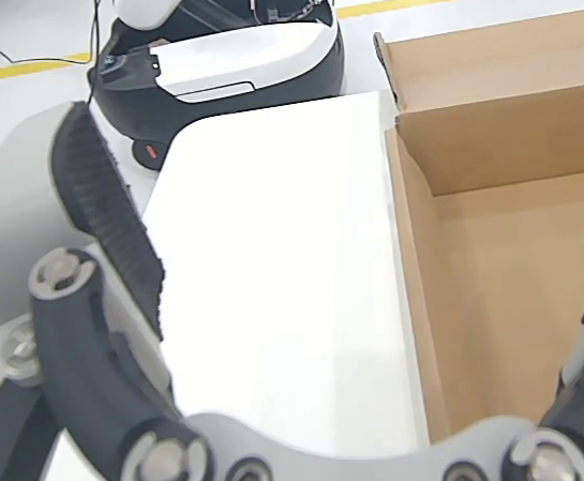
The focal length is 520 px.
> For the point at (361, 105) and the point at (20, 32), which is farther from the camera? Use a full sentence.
Out of the point at (361, 105) and the point at (20, 32), the one further from the camera is the point at (20, 32).
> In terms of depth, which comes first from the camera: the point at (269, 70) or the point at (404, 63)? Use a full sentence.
Between the point at (404, 63) and the point at (269, 70), the nearer to the camera turns out to be the point at (404, 63).
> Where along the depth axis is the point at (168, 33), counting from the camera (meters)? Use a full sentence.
The camera sees the point at (168, 33) at a depth of 1.42 metres.
